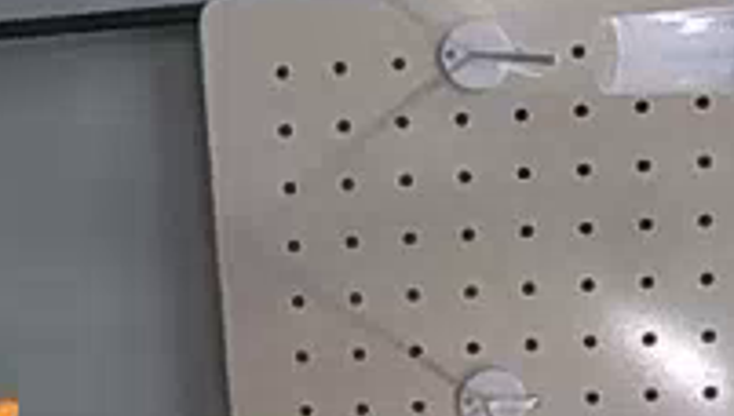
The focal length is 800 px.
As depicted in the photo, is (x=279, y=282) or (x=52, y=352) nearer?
(x=279, y=282)

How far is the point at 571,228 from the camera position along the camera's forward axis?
406 mm

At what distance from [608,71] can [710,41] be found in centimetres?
3.6

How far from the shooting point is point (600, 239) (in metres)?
0.408

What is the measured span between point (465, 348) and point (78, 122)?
0.775 ft

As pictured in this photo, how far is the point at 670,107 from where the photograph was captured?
0.400m

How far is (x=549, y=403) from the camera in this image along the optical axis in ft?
1.374

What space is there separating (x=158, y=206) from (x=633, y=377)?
10.21 inches

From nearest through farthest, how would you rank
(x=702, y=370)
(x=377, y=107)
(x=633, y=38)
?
(x=633, y=38) → (x=377, y=107) → (x=702, y=370)

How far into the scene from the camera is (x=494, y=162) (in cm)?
40.0

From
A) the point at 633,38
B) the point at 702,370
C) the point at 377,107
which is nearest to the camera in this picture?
the point at 633,38

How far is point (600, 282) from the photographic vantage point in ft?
1.348

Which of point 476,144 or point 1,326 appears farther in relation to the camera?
point 1,326

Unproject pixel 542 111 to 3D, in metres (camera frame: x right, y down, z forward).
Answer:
(0.084, -0.048, 0.397)

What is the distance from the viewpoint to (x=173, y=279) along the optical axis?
1.416 ft

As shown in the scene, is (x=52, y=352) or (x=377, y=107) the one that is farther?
(x=52, y=352)

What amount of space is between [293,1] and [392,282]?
14.9 centimetres

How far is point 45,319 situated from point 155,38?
170 millimetres

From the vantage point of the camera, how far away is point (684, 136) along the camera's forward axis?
1.320 ft

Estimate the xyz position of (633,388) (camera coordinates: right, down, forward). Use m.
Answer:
(0.131, 0.090, 0.419)

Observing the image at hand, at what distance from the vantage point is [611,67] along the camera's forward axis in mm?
307

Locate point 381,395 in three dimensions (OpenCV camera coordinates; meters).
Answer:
(0.006, 0.096, 0.415)

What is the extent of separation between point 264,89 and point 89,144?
4.19 inches
